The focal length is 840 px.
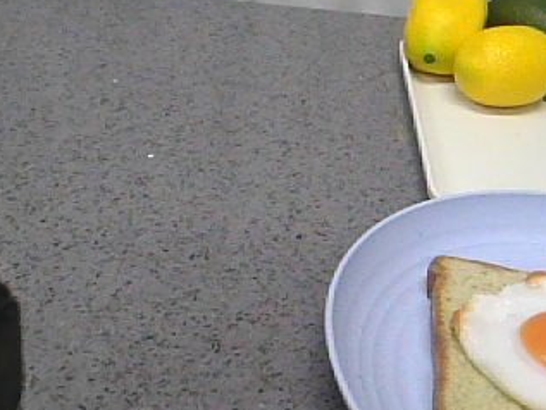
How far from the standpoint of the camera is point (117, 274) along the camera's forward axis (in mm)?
402

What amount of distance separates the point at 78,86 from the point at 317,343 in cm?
27.7

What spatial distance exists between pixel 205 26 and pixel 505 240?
34.1 cm

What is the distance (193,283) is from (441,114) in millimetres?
243

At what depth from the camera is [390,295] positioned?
38.6cm

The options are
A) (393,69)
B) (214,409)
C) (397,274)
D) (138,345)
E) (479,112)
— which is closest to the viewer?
(214,409)

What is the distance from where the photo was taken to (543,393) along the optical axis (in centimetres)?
31.1

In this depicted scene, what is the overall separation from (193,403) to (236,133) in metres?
0.223

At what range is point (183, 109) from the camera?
1.795 ft

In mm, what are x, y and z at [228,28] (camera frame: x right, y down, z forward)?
(-36, -142, 674)

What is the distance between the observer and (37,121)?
1.706ft

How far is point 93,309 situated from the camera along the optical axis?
381 mm

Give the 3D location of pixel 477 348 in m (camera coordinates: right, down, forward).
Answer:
(0.080, 0.056, 0.332)

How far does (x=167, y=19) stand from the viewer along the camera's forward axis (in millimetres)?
678

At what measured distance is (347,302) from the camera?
1.184ft

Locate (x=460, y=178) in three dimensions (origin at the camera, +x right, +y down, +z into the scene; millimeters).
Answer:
(111, -16, 496)

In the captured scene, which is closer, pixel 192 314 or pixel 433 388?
pixel 433 388

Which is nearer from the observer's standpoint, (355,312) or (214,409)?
(214,409)

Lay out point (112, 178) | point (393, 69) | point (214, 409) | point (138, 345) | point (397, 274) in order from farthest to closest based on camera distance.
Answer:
point (393, 69) > point (112, 178) > point (397, 274) > point (138, 345) > point (214, 409)

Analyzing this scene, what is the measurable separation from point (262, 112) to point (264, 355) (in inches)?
8.82

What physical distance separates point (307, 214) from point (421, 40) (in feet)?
0.667

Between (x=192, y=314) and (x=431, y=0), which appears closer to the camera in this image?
(x=192, y=314)

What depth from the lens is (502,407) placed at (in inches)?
12.34
